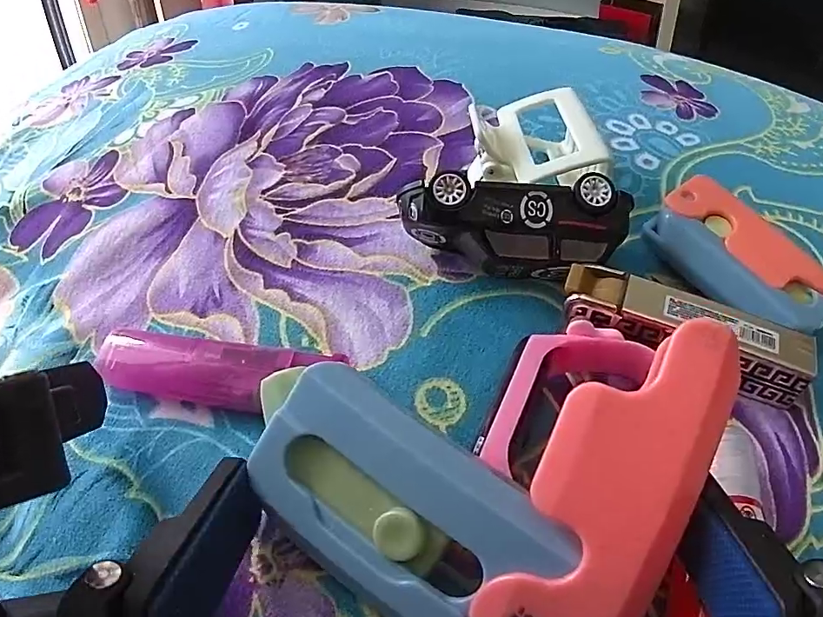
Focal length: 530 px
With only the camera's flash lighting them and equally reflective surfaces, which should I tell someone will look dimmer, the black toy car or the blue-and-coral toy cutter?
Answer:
the black toy car
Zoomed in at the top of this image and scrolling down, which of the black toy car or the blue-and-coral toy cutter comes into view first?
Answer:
the black toy car
